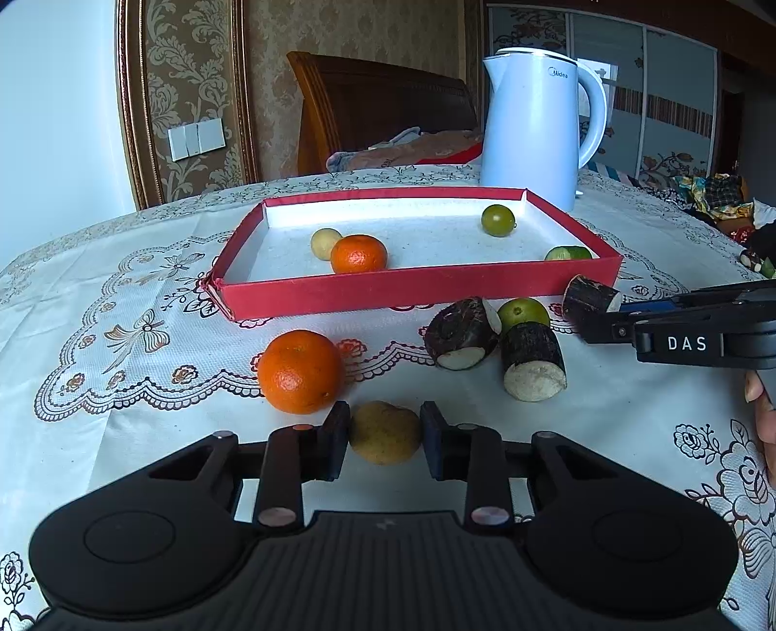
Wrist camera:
**How far away from the viewer does the yellowish fruit at [324, 241] sit? Roughly is fine.**
31 cm

**How far are the green fruit at [524, 313] and the wooden headboard at [379, 107] from each other? Roughly is fine.**
152 cm

**I'd like to know the width of the large orange at [301, 372]. Roughly is fine.**
4 cm

**Compare the depth of the red tray at [412, 291] and the green tomato at [498, 220]; which is closer to the camera?**
the red tray

**what depth is the small brown fruit at [386, 432] at
Roughly is fine.**
13 cm

